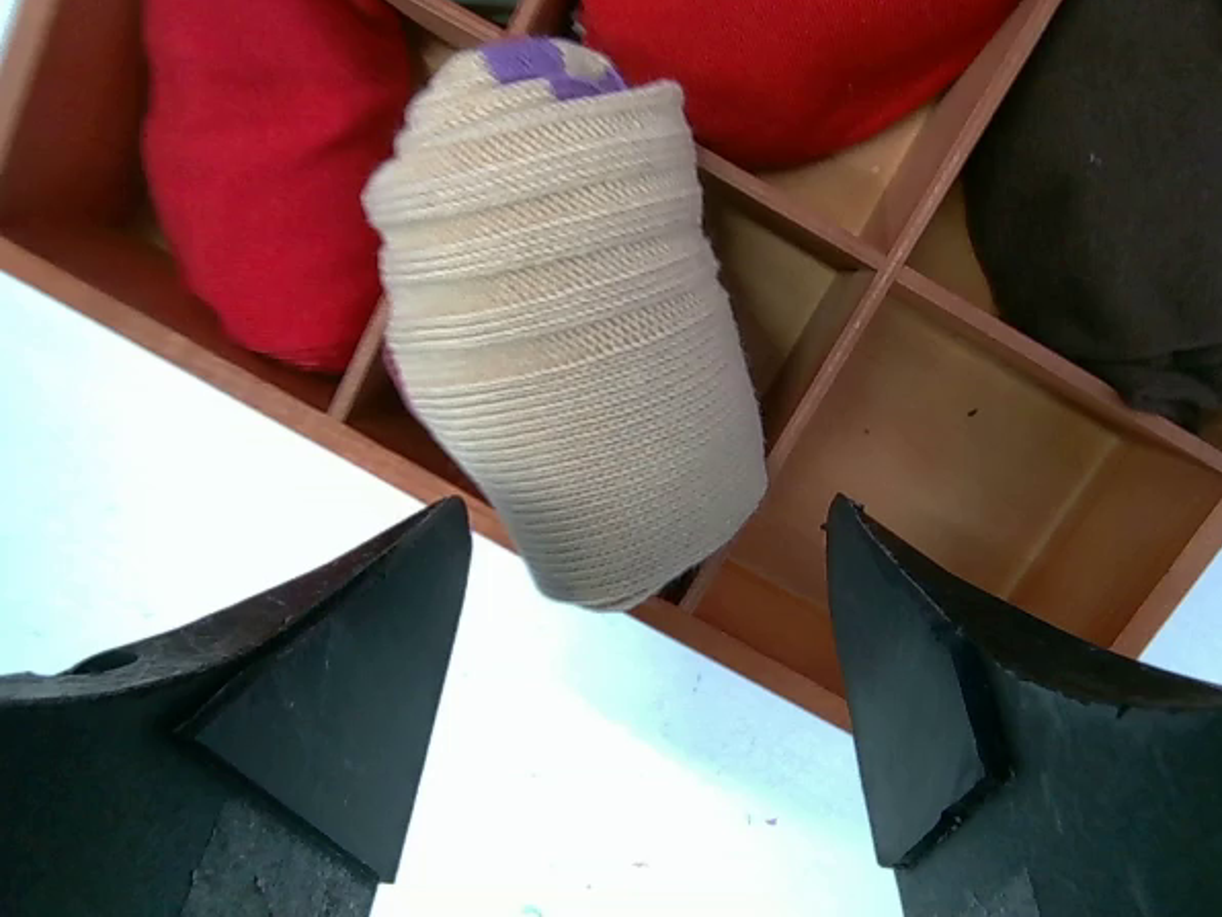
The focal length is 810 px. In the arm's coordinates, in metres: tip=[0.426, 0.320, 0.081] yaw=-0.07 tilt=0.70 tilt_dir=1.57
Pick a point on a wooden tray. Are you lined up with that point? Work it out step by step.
Wooden tray: pixel (1005, 460)
Spot straight below the gripper: (644, 520)
Error right in the image: about 0.086 m
Error up in the image: about -0.002 m
Image right, in the arm's axes = (cos(yaw), sin(yaw)) = (cos(-0.07), sin(-0.07)) = (0.998, -0.070)
Image up, in the arm's axes = (-sin(yaw), cos(yaw)) = (0.070, 0.998)
Move = error right * image right + error up * image up = 0.086 * (0.998, -0.070) + (-0.002) * (0.070, 0.998) = (0.086, -0.008) m
Target = tip + move = (0.426, 0.320) + (0.086, -0.008) = (0.512, 0.312) m
Length of the move = sqrt(0.086^2 + (-0.008)^2) = 0.086 m
Lined up (within 0.02 m)? 0.086 >= 0.02, so no
